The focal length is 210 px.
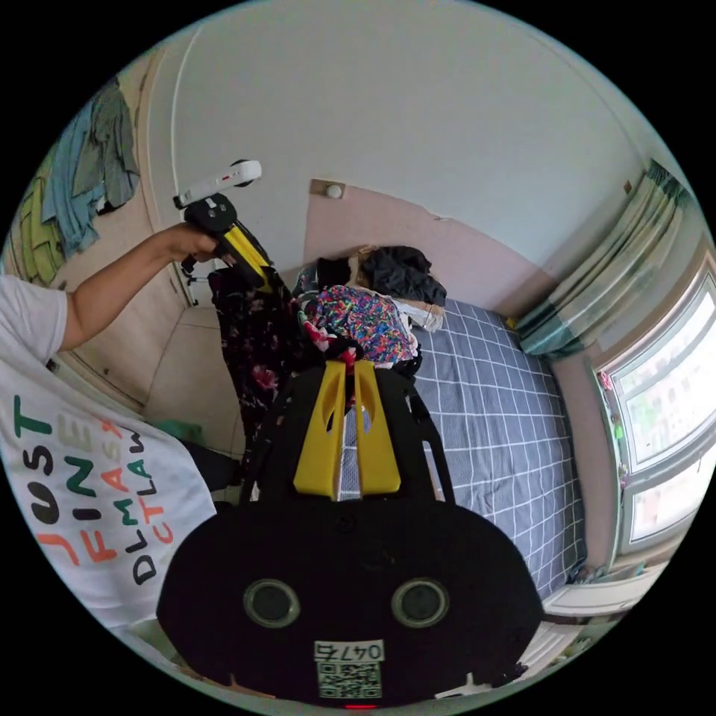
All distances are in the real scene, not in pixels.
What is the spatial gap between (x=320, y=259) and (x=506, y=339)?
1368mm

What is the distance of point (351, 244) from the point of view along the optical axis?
1.04 m

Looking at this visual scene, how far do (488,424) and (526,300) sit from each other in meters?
1.09

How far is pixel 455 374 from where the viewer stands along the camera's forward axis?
3.386ft

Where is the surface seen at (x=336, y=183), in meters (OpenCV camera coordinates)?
(-0.113, -0.827, 0.755)

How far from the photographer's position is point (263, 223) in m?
0.91

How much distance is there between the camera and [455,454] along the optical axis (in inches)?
32.30

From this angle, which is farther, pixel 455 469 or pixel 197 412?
pixel 197 412

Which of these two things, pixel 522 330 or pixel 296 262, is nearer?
pixel 296 262

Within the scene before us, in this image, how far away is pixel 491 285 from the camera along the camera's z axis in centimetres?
121.7

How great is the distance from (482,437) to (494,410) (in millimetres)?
188

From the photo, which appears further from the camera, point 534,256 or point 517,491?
point 534,256

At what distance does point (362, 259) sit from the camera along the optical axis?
3.315 ft

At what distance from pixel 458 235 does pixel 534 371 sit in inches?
42.99

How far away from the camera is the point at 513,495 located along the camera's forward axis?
762 millimetres

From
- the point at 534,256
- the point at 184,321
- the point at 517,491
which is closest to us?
the point at 517,491

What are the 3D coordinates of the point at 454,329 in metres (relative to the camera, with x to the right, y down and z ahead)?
(0.572, -0.206, 1.202)

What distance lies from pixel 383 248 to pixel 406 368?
25.74 inches

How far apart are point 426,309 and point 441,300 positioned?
0.11 metres

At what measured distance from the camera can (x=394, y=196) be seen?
2.659 feet

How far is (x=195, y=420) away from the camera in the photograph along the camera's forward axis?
980 mm

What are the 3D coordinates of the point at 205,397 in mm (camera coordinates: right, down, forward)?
(-944, 207, 1058)

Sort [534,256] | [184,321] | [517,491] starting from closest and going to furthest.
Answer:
[517,491] < [534,256] < [184,321]
